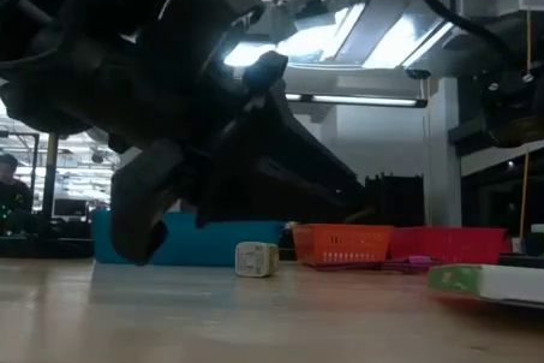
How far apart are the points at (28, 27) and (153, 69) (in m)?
0.11
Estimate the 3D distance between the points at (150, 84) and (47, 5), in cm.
10.5
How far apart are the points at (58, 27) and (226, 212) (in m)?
0.15
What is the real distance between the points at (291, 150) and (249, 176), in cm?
5.4
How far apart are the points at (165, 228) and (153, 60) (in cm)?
8.8
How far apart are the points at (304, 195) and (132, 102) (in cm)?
10.8
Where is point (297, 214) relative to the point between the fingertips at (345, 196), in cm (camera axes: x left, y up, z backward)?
2.9, -1.0, 0.9
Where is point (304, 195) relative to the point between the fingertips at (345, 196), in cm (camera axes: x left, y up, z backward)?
2.7, 0.0, 1.9
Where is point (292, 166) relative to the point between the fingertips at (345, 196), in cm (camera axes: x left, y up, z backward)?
2.7, 1.9, -2.5
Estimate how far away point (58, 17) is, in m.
0.24
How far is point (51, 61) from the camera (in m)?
0.23
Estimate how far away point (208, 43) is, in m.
0.18
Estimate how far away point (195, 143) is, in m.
0.19
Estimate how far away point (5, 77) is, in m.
0.27
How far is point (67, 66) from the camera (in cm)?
22.5
